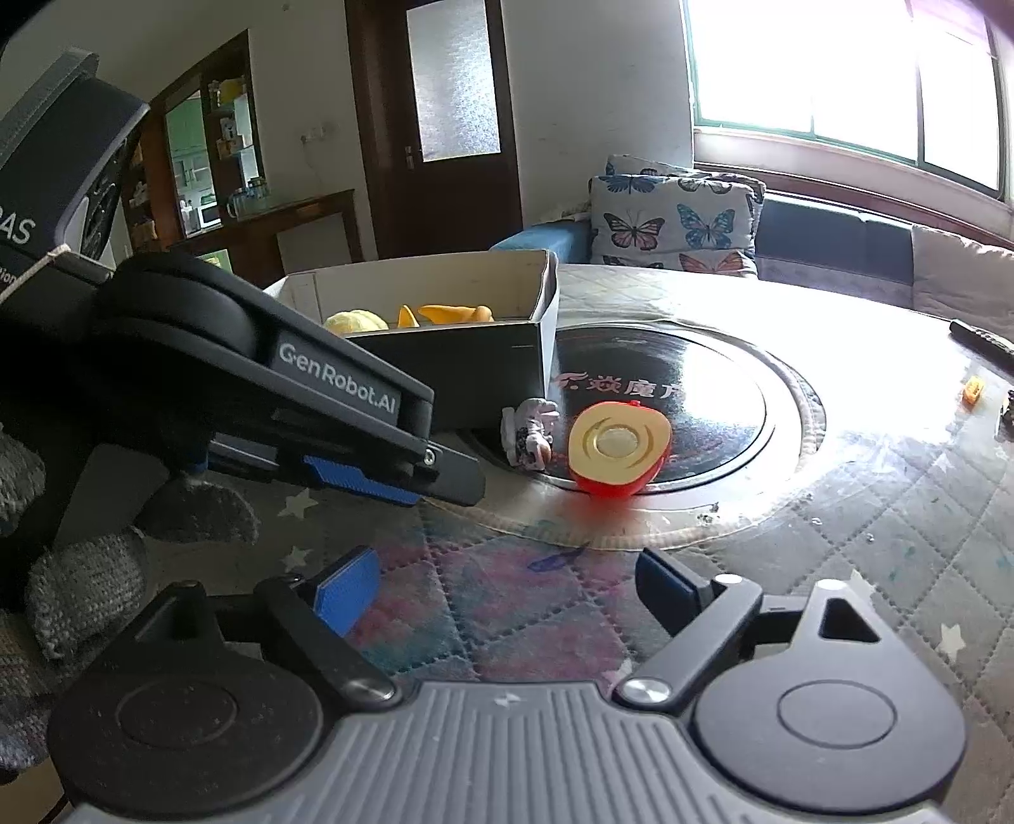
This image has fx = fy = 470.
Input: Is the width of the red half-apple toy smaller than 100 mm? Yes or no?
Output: Yes
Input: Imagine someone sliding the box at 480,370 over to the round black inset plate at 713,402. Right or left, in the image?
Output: Right
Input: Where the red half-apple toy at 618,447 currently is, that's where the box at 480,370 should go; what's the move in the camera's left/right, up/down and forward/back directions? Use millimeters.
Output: Right 71 mm, down 44 mm, back 37 mm
